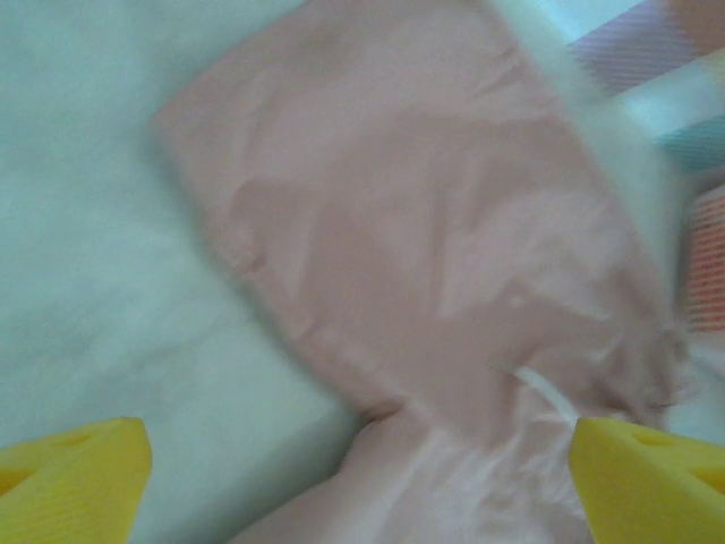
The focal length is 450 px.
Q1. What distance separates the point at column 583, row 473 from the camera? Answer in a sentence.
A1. The z-distance from the camera to the point at column 583, row 473 is 89 mm.

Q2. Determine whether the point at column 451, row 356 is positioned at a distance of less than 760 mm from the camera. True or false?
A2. true

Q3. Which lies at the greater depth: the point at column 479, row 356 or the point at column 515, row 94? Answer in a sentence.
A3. Of the two, the point at column 479, row 356 and the point at column 515, row 94, the farther is the point at column 515, row 94.

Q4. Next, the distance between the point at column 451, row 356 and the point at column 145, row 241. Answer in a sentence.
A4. Measured point to point, the point at column 451, row 356 and the point at column 145, row 241 are 210 mm apart.

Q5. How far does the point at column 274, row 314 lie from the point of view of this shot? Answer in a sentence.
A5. The camera is separated from the point at column 274, row 314 by 246 mm.

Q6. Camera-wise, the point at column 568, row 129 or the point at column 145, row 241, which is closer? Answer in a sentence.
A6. Weighing the point at column 568, row 129 against the point at column 145, row 241 for camera distance, the nearer is the point at column 145, row 241.

